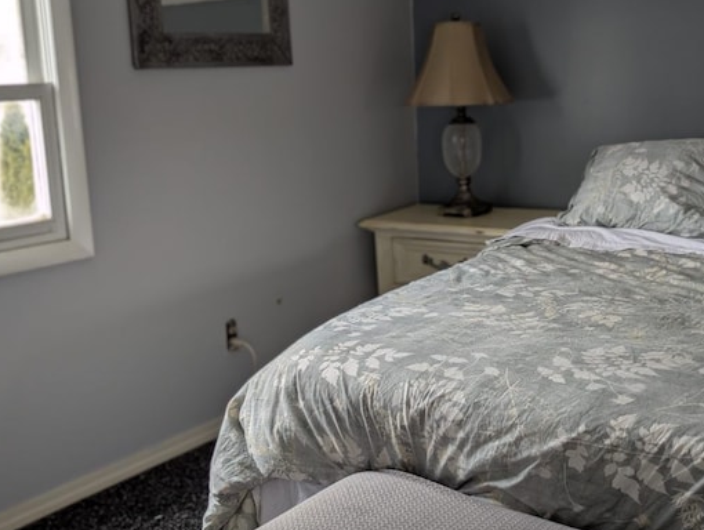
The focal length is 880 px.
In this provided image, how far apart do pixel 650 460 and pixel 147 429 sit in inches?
72.6

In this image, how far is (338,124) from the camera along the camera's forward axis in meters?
3.40

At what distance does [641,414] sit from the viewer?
57.8 inches

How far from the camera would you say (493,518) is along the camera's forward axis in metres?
1.49

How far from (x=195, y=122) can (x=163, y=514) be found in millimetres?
1219

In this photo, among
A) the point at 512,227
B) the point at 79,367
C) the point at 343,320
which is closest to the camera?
the point at 343,320

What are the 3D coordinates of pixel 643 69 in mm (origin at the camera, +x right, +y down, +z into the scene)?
(1059, -709, 3157)

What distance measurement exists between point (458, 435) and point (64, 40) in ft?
5.24

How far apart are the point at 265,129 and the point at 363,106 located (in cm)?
56

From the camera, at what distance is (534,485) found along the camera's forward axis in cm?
154

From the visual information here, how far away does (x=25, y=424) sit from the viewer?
98.8 inches

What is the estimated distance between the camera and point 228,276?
3.04 m

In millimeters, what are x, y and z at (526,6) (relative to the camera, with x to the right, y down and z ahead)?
(675, -1001, 3361)

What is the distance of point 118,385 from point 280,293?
743 mm

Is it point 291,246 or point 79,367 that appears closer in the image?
point 79,367

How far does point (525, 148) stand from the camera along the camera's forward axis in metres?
3.49

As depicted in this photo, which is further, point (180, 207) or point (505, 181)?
point (505, 181)

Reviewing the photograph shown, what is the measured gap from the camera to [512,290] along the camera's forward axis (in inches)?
87.6

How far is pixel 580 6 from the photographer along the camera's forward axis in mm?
3239

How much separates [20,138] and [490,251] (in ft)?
4.63

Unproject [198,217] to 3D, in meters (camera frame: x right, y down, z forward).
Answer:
(-0.51, -0.16, 2.90)

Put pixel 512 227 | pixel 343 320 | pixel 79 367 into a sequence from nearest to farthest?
pixel 343 320
pixel 79 367
pixel 512 227
